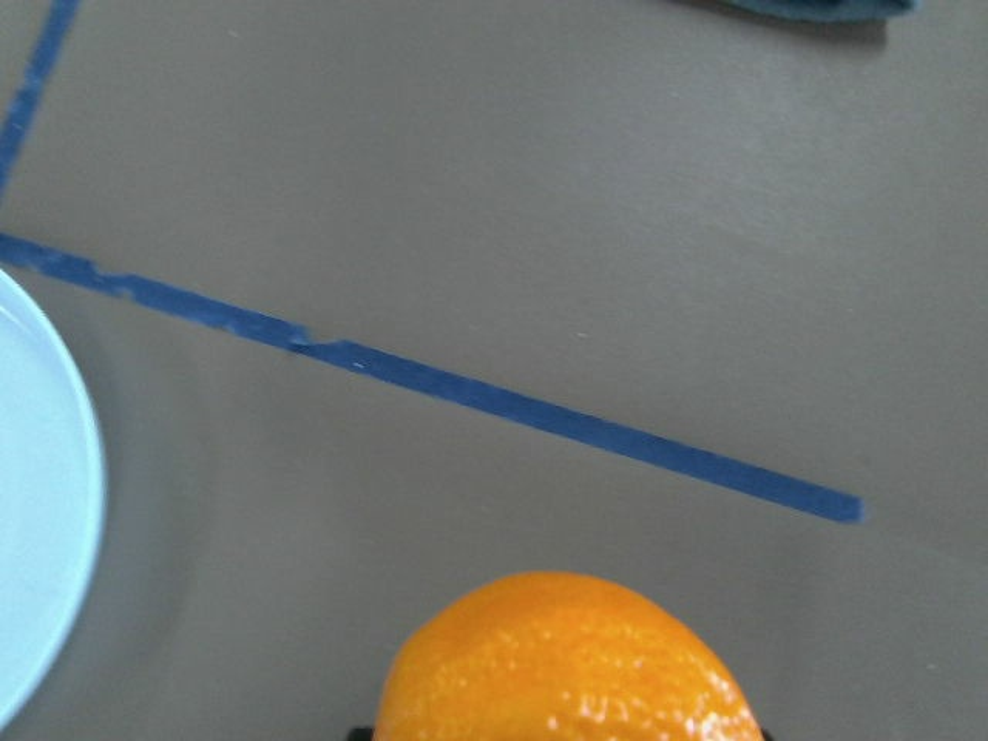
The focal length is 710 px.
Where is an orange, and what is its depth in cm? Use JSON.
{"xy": [547, 655], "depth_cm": 14.0}
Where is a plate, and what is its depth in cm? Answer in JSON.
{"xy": [53, 482], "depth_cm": 23.7}
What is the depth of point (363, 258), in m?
0.25
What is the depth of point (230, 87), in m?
0.26
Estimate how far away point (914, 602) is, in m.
0.23
